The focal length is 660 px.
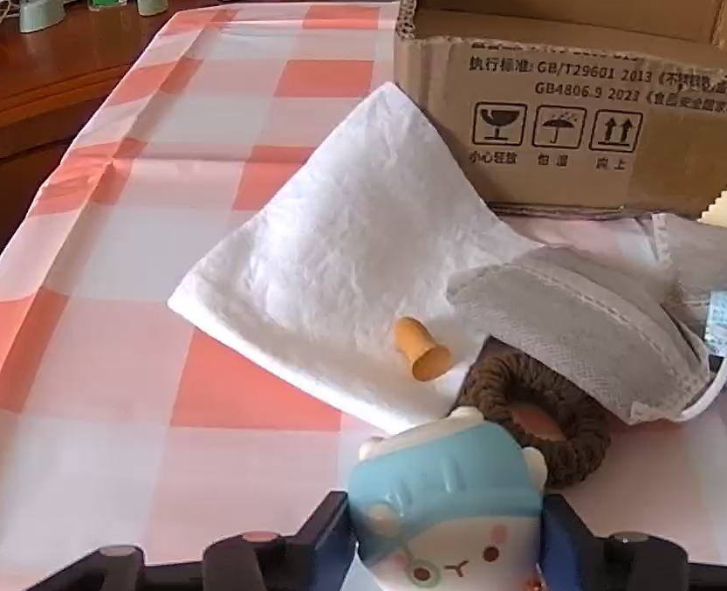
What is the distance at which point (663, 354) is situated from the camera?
184 mm

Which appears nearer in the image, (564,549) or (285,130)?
(564,549)

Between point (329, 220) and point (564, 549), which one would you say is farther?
point (329, 220)

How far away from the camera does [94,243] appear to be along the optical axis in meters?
0.258

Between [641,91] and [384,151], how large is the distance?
10.3 centimetres

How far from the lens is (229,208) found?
0.277 m

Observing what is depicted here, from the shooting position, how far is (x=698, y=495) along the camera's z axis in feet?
0.559

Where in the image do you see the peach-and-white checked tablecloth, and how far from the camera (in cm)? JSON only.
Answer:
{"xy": [124, 379], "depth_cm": 20.8}

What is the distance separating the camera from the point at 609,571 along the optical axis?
0.293ft

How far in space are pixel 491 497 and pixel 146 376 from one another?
131mm

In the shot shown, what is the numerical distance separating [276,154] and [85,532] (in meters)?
0.198

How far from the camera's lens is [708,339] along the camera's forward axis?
192mm

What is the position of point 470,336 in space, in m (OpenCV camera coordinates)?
(0.035, 0.013, 0.213)

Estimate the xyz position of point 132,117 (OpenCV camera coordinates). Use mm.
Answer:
(-128, -98, 334)

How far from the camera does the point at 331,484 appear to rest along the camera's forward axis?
0.180 metres

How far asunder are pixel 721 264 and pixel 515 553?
15.0 cm

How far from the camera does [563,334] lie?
0.191 metres

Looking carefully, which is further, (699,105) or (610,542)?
(699,105)
